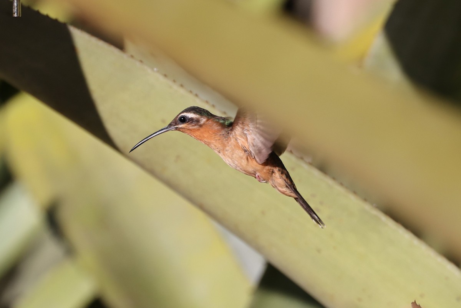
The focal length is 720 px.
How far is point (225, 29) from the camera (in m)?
0.23
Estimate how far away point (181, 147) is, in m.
0.42
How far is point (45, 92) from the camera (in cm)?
40.2
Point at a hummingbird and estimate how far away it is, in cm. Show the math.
Pixel: (240, 146)
Edge pixels: (180, 111), (324, 225)
Size in the image = sqrt((324 - 180)^2 + (225 - 111)^2) = 184 px
Real size: about 10.6 cm
Depth = focal length * real size / size in the image = 720 * 10.6 / 184 = 41.5 cm
